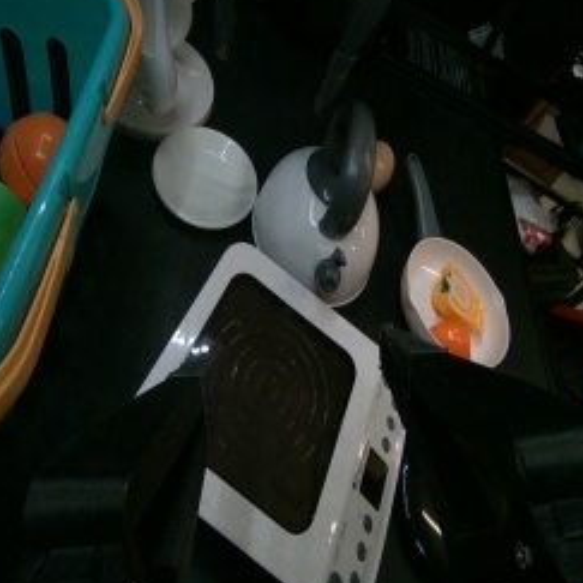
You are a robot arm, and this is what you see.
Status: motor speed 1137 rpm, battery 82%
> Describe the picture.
Black gripper jaws reach over a dark table with a white cooktop, a white kettle with a dark handle, a small pan holding orange and yellow items, a white dish and a teal basket.
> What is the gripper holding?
Nothing
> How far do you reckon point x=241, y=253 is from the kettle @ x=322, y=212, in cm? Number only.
6.3
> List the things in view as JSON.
["white cooktop", "kettle", "frying pan", "orange and yellow items in the pan", "small white dish", "teal basket", "orange ball-like object", "green object", "black gripper jaws"]
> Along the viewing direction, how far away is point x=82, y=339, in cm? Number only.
24.6
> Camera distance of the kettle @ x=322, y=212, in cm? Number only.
27.5
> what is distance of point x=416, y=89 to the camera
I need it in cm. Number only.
51.5
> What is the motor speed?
1137 rpm
